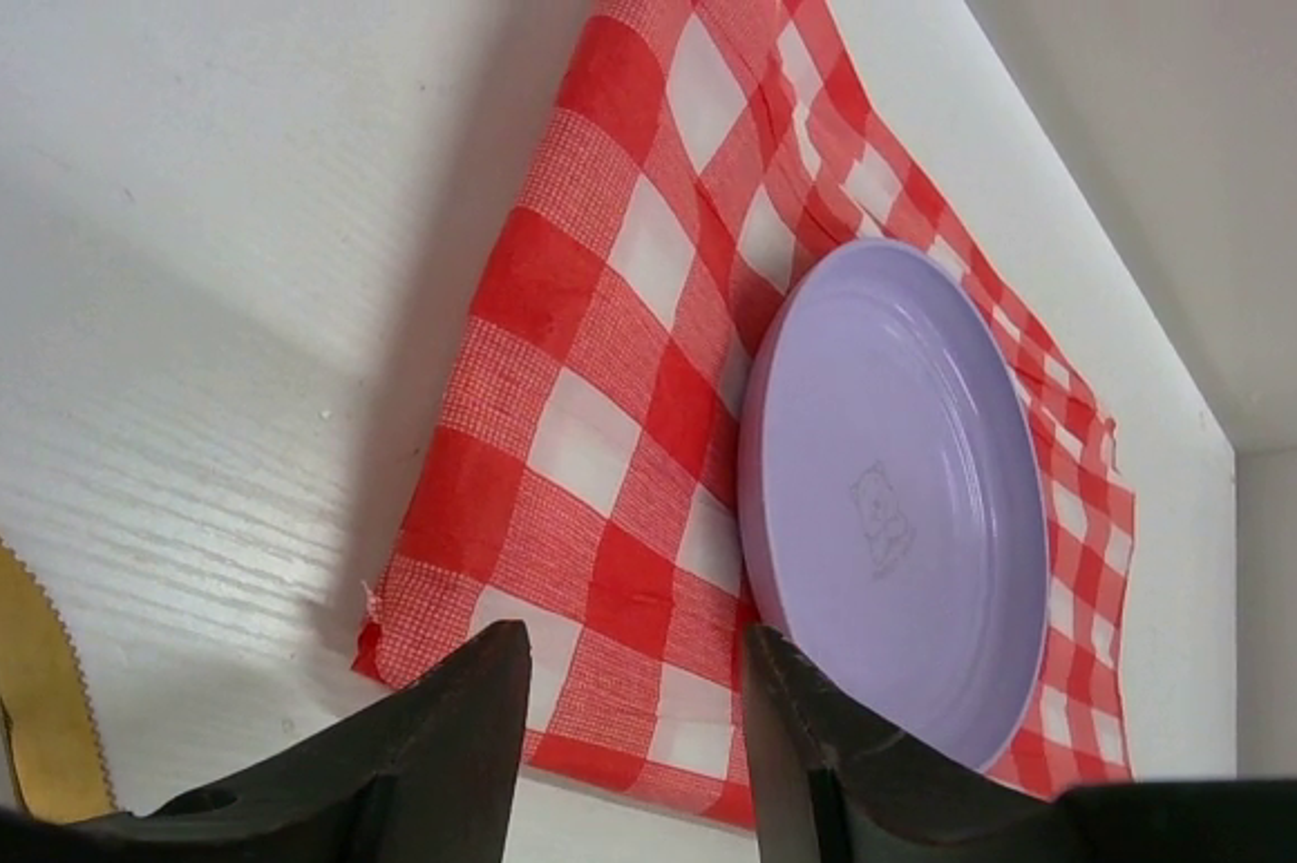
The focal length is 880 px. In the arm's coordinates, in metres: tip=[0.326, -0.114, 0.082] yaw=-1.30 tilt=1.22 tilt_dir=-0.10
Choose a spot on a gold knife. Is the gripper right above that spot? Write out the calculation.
Gold knife: pixel (36, 680)
Spot straight below the gripper: (421, 662)
Gap right in the picture: about -0.075 m
Gap up in the picture: about -0.005 m
Picture right, in the arm's axes = (cos(yaw), sin(yaw)) = (cos(-1.30), sin(-1.30)) = (0.267, -0.964)
Picture up, in the arm's axes = (-sin(yaw), cos(yaw)) = (0.964, 0.267)
Move = gap right * picture right + gap up * picture up = -0.075 * (0.267, -0.964) + (-0.005) * (0.964, 0.267) = (-0.025, 0.071) m
New position = tip + move = (0.326, -0.114) + (-0.025, 0.071) = (0.301, -0.043) m
Length of the move = sqrt((-0.025)^2 + 0.071^2) = 0.075 m
Lined up (within 0.02 m)? 0.075 >= 0.02, so no
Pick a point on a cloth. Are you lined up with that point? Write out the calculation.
Cloth: pixel (716, 150)
Spot straight below the gripper: (421, 662)
Gap right in the picture: about 0.068 m
Gap up in the picture: about 0.149 m
Picture right, in the arm's axes = (cos(yaw), sin(yaw)) = (cos(-1.30), sin(-1.30)) = (0.267, -0.964)
Picture up, in the arm's axes = (-sin(yaw), cos(yaw)) = (0.964, 0.267)
Move = gap right * picture right + gap up * picture up = 0.068 * (0.267, -0.964) + 0.149 * (0.964, 0.267) = (0.162, -0.026) m
New position = tip + move = (0.326, -0.114) + (0.162, -0.026) = (0.488, -0.140) m
Length of the move = sqrt(0.162^2 + (-0.026)^2) = 0.164 m
Lined up (within 0.02 m)? 0.164 >= 0.02, so no
